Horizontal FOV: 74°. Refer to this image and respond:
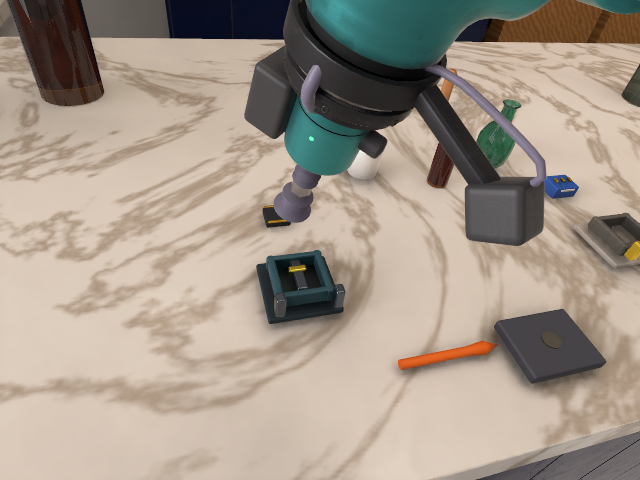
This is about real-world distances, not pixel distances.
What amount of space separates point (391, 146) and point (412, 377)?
0.34 m

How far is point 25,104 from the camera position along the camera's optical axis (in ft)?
1.86

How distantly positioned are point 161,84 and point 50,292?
40.6 centimetres

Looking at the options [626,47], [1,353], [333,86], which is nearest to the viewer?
[333,86]

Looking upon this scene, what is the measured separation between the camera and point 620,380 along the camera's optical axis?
34.8 cm

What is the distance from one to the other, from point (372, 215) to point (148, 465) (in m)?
0.31

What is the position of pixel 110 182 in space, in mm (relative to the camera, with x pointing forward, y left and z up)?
(466, 229, 63)

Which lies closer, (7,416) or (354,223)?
(7,416)

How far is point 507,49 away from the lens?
0.94 metres

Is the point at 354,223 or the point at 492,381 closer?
the point at 492,381

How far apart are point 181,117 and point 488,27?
173.0cm

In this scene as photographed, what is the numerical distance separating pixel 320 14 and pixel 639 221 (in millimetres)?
530

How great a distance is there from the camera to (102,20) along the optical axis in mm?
1451

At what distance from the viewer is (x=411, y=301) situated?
15.21 inches

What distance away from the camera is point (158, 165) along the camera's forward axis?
498 mm

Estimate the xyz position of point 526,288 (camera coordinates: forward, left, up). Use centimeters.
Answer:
(41.3, -20.0, -4.7)

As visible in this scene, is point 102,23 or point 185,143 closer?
point 185,143

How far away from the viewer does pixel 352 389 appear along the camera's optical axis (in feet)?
1.04

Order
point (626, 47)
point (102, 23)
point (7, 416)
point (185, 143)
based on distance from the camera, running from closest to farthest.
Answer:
point (7, 416) → point (185, 143) → point (626, 47) → point (102, 23)

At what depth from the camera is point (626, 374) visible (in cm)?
35.3

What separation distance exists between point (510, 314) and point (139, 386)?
315 millimetres

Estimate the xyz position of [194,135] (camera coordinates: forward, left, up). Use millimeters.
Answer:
(553, 163, 135)

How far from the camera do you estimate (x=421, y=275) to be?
16.19 inches
